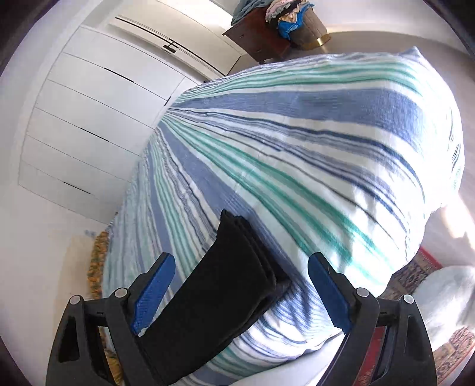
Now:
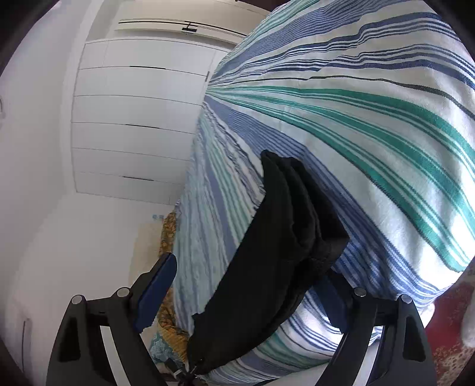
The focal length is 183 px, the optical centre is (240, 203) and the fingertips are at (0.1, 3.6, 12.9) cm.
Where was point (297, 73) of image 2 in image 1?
[260, 145]
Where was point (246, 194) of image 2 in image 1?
[195, 235]
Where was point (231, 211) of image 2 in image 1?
[177, 246]
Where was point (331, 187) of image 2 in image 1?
[271, 244]
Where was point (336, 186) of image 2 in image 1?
[274, 244]
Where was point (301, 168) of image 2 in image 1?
[249, 225]
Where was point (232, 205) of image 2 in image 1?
[178, 242]
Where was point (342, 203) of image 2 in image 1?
[277, 256]
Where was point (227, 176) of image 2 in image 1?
[175, 213]
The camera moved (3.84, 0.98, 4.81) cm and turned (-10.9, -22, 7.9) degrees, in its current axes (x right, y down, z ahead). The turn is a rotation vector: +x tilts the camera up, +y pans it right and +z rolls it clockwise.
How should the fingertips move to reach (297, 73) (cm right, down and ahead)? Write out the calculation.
In image 1: (260, 145)
Lens distortion: too large to triangulate
Depth ≈ 16.3 cm
Right of the camera ≈ 6.6 cm
Down from the camera ≈ -15.0 cm
Offset = (right, down, depth) - fingertips = (6.6, -15.0, 16.3) - (0.1, 3.6, 12.9) = (6.5, -18.6, 3.4) cm
Would closing now pinch that exact spot? no
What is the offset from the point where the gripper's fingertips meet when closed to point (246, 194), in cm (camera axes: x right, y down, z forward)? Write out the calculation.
In image 1: (195, 235)
Lens distortion: too large to triangulate
Depth ≈ 27.2 cm
Right of the camera ≈ 1.0 cm
Down from the camera ≈ -1.5 cm
Offset = (right, down, depth) - fingertips = (1.0, -1.5, 27.2) - (0.1, 3.6, 12.9) = (0.9, -5.1, 14.3) cm
Would closing now pinch that exact spot? no
